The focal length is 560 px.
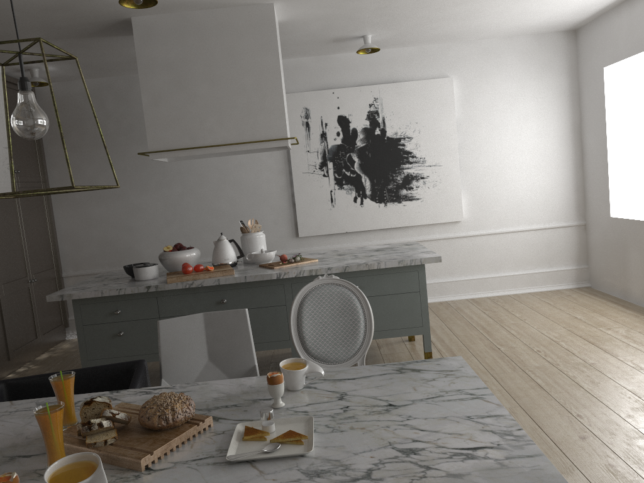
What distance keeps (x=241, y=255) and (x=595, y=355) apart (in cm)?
234

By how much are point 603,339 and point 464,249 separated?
5.69ft

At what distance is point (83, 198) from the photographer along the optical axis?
17.0 ft

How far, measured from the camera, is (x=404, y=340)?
416cm

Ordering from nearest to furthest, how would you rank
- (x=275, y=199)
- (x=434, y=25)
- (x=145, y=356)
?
1. (x=145, y=356)
2. (x=434, y=25)
3. (x=275, y=199)

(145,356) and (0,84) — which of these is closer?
(0,84)

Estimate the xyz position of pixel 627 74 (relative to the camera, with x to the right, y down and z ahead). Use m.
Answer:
(2.57, -1.40, 4.69)

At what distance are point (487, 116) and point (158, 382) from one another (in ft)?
12.0

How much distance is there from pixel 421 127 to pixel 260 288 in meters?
2.52

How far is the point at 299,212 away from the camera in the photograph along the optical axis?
5188 millimetres

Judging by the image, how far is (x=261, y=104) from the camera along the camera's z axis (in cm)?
357

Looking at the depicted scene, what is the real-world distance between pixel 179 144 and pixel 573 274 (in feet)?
12.6

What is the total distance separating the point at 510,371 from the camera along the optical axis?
3.32m

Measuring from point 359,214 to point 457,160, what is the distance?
1.03 metres

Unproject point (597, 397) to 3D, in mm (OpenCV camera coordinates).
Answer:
(1405, 795, 2847)

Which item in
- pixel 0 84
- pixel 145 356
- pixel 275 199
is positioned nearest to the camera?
pixel 0 84

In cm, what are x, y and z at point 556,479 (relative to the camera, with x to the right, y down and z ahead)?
(47, 48, 113)

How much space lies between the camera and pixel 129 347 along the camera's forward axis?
3440mm

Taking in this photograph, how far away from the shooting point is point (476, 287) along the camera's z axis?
5.30 meters

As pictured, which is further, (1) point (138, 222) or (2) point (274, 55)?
(1) point (138, 222)

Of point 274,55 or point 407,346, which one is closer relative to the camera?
point 274,55

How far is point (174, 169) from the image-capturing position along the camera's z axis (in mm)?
5176

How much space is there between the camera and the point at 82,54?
424 centimetres
